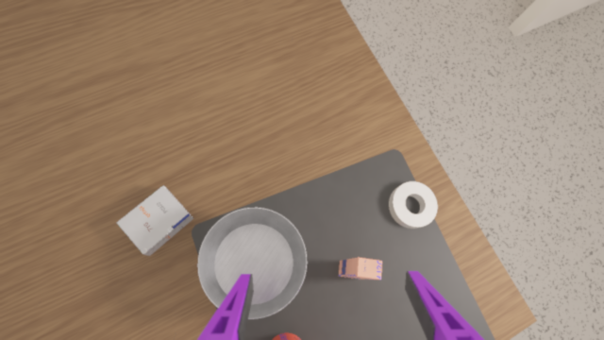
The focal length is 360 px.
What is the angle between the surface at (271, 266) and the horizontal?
~0°.

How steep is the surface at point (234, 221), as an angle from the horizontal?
~82°.

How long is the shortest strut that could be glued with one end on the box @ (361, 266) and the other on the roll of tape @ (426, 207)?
~87 millimeters.

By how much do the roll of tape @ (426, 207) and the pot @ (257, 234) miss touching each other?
~157 millimeters.

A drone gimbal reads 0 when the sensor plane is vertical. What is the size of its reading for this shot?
~72°.

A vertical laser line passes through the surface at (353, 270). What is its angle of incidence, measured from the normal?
~89°.

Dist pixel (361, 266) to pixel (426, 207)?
~175 millimeters.

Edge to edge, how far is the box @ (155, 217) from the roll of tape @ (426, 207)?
~292 millimeters.

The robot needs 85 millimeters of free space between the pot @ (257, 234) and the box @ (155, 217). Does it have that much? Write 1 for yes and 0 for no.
0

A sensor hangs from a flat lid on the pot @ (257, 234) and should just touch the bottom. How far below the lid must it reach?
~77 millimeters.

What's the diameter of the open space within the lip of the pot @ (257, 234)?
~126 millimeters.

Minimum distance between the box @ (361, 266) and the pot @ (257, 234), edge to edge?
~58 millimeters.

